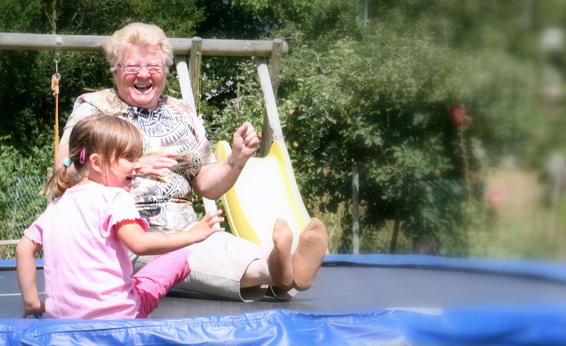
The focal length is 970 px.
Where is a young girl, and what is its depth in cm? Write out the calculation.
Location: (101, 234)
Opposite edges: (94, 317), (111, 115)
Apparent size = sqrt((111 - 94)**2 + (317 - 115)**2) = 203 px
Real size ~ 53.1 cm
Depth = focal length * real size / apparent size = 970 * 53.1 / 203 = 253.7 cm
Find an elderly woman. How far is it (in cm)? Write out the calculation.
Location: (189, 173)
Opposite edges: (106, 41), (280, 297)
Apparent size = sqrt((280 - 106)**2 + (297 - 41)**2) = 310 px
Real size ~ 101.1 cm
Depth = focal length * real size / apparent size = 970 * 101.1 / 310 = 316.3 cm
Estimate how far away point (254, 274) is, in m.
2.912
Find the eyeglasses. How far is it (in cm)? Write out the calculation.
Location: (138, 67)
Opposite edges: (118, 66), (162, 68)
Apparent size = sqrt((162 - 118)**2 + (68 - 66)**2) = 44 px
Real size ~ 14.7 cm
Depth = focal length * real size / apparent size = 970 * 14.7 / 44 = 324.1 cm
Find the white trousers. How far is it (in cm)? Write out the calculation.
Location: (222, 268)
Opposite edges: (130, 254), (295, 290)
Apparent size = sqrt((295 - 130)**2 + (290 - 254)**2) = 169 px
Real size ~ 52.2 cm
Depth = focal length * real size / apparent size = 970 * 52.2 / 169 = 299.6 cm
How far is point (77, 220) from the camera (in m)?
2.495
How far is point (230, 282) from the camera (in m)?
2.928
